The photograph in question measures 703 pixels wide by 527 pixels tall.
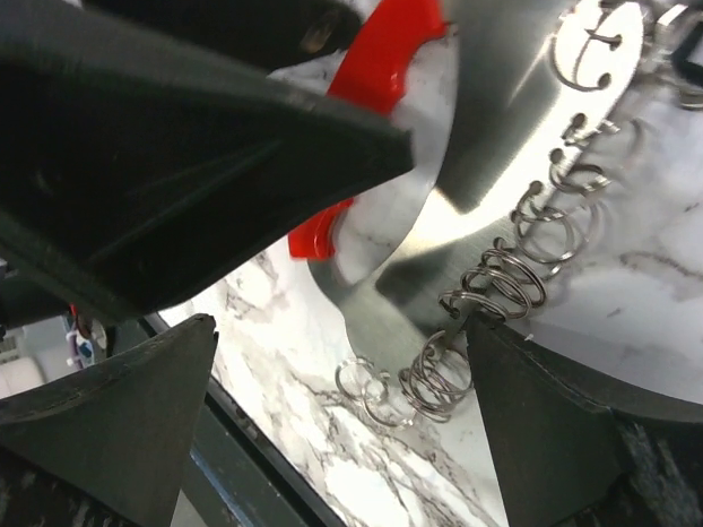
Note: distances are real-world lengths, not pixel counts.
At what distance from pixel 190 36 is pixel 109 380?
0.107 meters

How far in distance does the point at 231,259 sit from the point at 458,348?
0.089 m

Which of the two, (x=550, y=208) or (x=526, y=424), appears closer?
(x=526, y=424)

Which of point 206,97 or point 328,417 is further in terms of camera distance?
point 328,417

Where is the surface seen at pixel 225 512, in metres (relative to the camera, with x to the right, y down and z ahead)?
(-0.094, 0.186, 0.329)

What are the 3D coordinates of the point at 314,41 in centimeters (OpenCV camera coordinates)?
(-1.2, -7.5, 14.9)

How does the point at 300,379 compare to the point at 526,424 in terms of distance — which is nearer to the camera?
the point at 526,424

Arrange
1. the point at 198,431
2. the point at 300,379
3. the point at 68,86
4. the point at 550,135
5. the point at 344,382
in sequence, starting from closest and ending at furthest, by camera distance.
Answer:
1. the point at 68,86
2. the point at 550,135
3. the point at 344,382
4. the point at 300,379
5. the point at 198,431

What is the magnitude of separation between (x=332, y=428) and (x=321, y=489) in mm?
47

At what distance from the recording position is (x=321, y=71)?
0.170 metres

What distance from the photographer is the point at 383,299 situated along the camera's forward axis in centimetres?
17.7

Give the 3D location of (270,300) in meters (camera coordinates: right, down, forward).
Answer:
(-0.042, 0.019, 0.230)

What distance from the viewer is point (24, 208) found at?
0.078m

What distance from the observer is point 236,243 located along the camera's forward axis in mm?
112

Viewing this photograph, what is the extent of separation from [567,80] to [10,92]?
0.400 ft

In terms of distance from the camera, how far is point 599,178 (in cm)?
11.5

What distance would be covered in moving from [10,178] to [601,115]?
130 mm

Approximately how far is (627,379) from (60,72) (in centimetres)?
14.7

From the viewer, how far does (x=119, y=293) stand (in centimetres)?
9.9

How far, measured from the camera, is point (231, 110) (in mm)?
87

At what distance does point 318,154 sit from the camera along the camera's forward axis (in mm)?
102

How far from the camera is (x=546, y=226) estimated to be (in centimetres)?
12.8

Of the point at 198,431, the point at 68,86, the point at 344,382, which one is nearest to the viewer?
the point at 68,86
